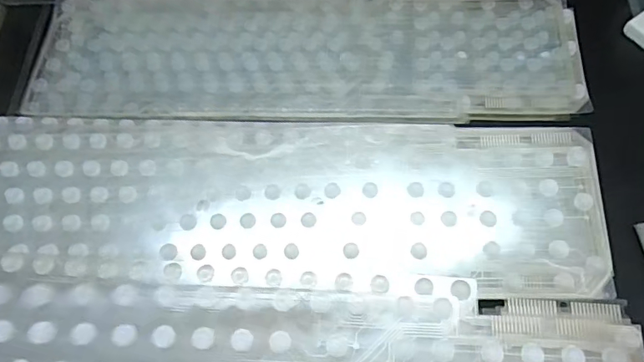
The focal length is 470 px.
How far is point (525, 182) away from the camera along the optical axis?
28.3 cm

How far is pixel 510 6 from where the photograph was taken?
359 millimetres

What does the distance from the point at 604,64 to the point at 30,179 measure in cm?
41.3

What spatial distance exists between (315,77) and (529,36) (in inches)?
6.53

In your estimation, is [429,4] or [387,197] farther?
[429,4]

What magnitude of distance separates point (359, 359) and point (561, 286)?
122mm

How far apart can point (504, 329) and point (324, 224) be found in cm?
11.7

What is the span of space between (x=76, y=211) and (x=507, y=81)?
30.8 cm

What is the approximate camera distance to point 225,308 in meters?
0.24

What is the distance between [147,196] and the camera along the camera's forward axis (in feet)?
1.02

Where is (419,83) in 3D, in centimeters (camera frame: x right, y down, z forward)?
(7.1, -7.1, 33.6)

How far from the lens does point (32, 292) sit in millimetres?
229

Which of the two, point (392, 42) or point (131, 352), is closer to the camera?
point (131, 352)

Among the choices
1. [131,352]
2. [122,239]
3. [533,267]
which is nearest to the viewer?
[131,352]

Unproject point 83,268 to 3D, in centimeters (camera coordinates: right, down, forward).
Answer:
(-13.4, 5.0, 27.2)

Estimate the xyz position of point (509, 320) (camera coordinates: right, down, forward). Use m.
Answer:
(0.095, 0.070, 0.233)

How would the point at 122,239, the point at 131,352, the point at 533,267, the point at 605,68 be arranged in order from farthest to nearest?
the point at 605,68 → the point at 122,239 → the point at 533,267 → the point at 131,352

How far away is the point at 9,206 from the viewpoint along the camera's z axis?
318 mm

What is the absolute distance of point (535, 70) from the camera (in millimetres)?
335

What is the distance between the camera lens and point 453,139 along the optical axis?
29.9 centimetres

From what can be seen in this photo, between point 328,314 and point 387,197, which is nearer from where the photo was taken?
point 328,314

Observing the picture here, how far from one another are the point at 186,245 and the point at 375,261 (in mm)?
116

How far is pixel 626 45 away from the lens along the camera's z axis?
13.45 inches
